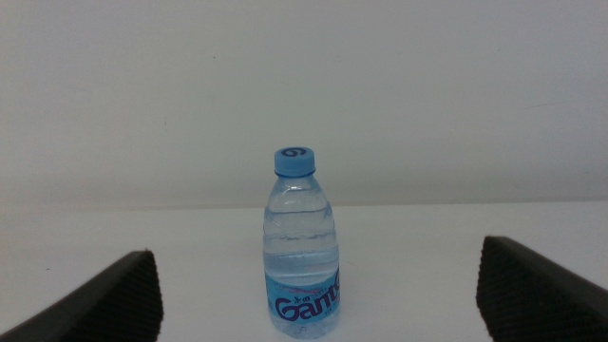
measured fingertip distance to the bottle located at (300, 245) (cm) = 21.8
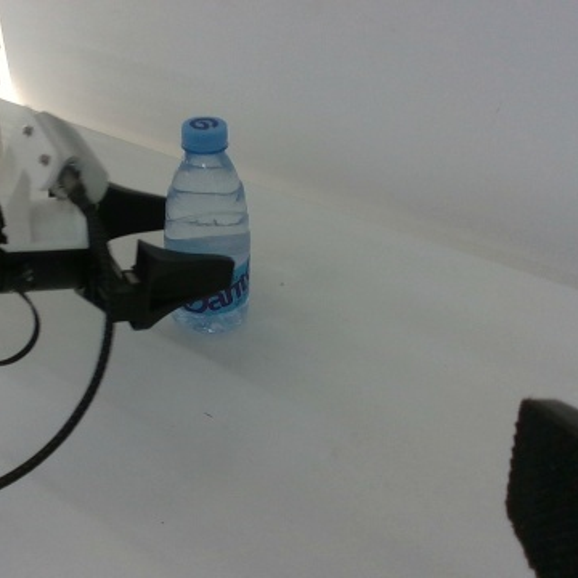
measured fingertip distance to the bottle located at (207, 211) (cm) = 39.7
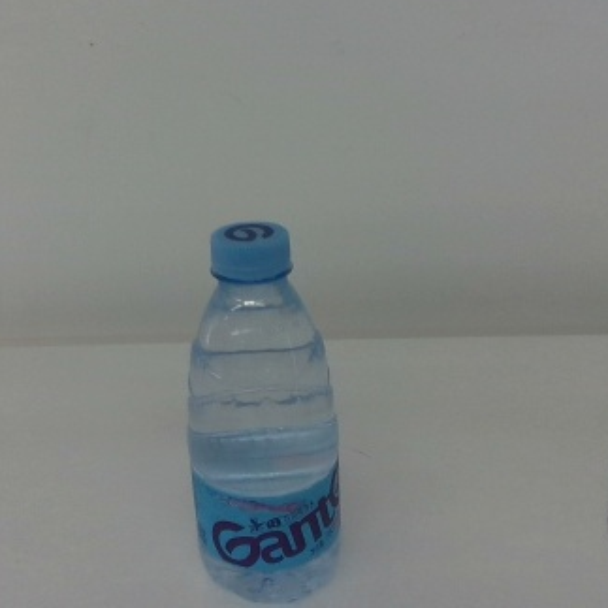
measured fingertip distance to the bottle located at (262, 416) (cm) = 21.8
